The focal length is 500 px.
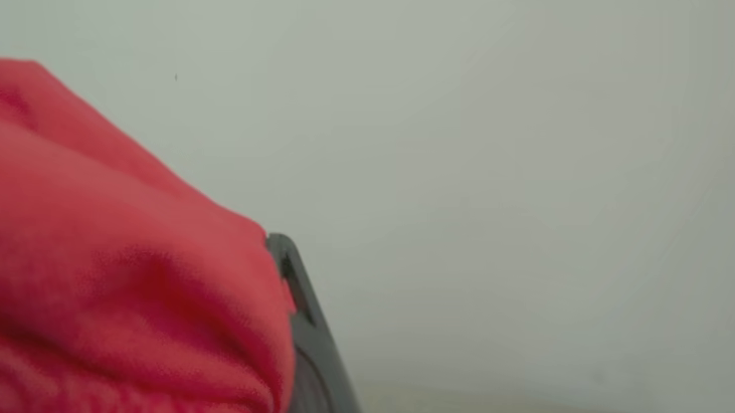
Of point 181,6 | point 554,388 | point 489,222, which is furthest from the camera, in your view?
point 554,388

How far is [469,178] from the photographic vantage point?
0.770 metres

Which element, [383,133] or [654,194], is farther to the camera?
[654,194]

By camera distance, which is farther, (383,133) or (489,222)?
(489,222)

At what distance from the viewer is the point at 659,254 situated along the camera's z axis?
93.4 centimetres

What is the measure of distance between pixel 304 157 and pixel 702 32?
0.632 m

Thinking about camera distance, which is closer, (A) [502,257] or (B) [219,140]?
(B) [219,140]

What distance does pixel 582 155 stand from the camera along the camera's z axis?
821mm

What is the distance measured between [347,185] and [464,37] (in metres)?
0.254

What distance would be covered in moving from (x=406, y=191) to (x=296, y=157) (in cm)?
17.4

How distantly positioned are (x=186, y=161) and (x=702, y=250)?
2.946ft

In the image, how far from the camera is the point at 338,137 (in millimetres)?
686

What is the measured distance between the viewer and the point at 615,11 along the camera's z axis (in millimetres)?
768

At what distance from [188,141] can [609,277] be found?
0.734m

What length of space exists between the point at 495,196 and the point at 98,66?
1.937 feet

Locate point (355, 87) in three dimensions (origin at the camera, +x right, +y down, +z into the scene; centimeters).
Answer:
(-1.8, -16.1, 67.5)

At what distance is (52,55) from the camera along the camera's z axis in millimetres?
535

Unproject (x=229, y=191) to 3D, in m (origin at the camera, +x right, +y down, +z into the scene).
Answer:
(-0.189, -0.022, 0.654)

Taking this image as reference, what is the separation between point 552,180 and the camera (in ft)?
2.684

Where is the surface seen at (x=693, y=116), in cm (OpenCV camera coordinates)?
(50.5, -14.2, 86.5)

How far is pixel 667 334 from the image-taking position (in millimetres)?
1007

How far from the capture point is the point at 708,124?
879 millimetres

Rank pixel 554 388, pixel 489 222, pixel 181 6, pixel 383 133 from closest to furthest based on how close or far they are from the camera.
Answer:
pixel 181 6
pixel 383 133
pixel 489 222
pixel 554 388
